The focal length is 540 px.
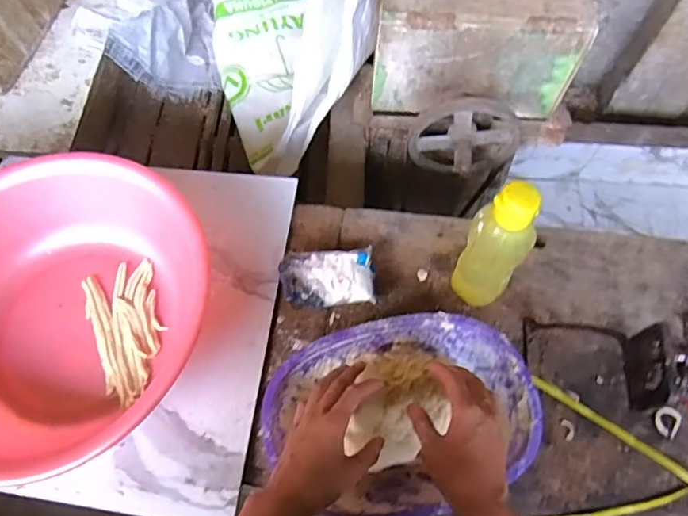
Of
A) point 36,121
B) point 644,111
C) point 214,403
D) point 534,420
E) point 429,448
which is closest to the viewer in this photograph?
point 429,448

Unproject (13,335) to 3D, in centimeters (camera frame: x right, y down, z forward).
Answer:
(-45.9, 10.8, 71.3)

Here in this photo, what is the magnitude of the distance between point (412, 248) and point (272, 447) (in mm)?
348

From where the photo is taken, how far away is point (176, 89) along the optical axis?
56.05 inches

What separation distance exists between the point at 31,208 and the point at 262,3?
0.818 metres

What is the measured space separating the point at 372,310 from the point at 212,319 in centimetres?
22.2

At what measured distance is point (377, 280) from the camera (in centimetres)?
76.3

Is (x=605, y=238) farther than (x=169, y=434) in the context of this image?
Yes

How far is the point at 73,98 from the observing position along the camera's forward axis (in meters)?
1.190

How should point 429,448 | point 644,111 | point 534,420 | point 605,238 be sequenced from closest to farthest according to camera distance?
point 429,448, point 534,420, point 605,238, point 644,111

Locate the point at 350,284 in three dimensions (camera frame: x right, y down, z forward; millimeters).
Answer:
(6, 38, 729)

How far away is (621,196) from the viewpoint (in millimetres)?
1844

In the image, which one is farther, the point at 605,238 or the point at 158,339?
the point at 605,238

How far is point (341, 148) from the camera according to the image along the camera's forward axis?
1.139 meters

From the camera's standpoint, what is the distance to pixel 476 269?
653mm

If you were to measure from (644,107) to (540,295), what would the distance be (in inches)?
57.48

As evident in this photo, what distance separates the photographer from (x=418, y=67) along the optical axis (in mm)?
1025

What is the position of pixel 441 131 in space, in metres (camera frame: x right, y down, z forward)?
(0.183, -0.241, 1.073)

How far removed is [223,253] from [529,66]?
65.1cm

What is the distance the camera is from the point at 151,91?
1401 millimetres

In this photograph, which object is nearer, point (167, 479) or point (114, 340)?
point (167, 479)

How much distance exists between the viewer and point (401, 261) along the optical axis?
78.2 centimetres

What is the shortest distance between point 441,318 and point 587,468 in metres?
0.247
